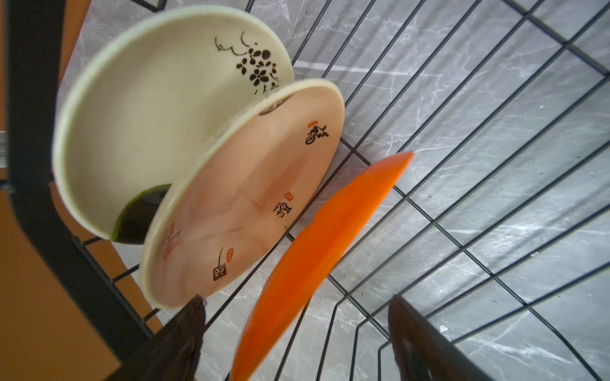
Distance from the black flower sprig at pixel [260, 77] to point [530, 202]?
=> 207 mm
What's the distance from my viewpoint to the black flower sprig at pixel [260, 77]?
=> 132 mm
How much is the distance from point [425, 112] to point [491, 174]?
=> 64 mm
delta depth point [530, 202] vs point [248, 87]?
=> 23 mm
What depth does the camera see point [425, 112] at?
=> 166 mm
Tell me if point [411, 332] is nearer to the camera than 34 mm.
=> no
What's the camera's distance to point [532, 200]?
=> 154 mm
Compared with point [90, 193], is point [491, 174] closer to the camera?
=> no
